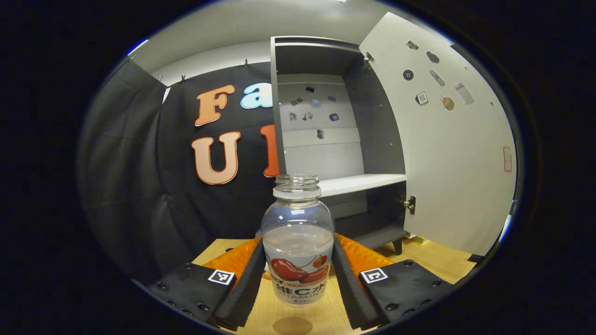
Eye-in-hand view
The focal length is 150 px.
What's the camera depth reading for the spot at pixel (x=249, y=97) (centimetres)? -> Around 81.3 centimeters
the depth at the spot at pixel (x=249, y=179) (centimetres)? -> Around 75.4 centimeters
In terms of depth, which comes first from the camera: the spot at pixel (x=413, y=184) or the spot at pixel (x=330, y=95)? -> The spot at pixel (x=413, y=184)
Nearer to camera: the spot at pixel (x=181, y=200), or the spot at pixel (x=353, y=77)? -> The spot at pixel (x=353, y=77)
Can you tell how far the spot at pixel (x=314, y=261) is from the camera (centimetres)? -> Around 9.5 centimeters
